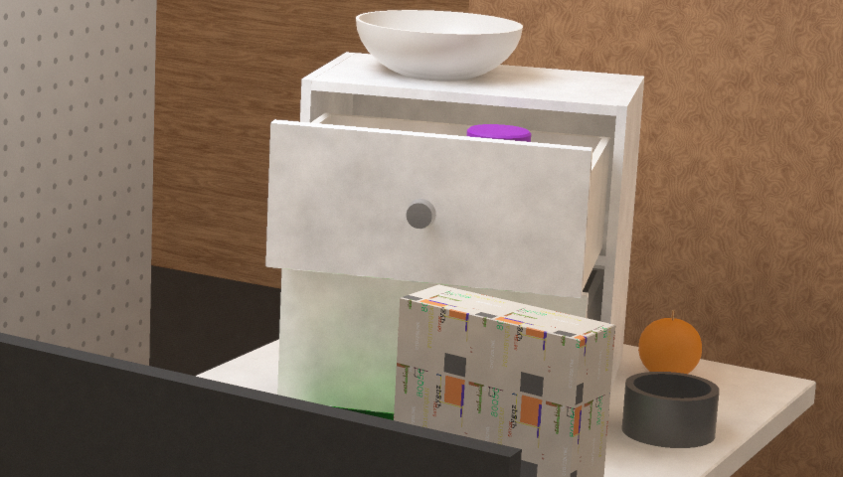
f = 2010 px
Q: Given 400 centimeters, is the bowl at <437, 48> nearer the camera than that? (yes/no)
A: Yes.
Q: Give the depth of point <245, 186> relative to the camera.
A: Point <245, 186> sits about 487 centimeters away.
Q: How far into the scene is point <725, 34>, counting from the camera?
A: About 238 centimeters from the camera.
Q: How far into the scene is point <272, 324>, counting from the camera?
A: Its depth is about 458 centimeters.
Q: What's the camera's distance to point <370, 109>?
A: Point <370, 109> sits about 220 centimeters away.
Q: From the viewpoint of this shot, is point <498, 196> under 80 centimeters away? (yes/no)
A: No.
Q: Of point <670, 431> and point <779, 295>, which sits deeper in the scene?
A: point <779, 295>
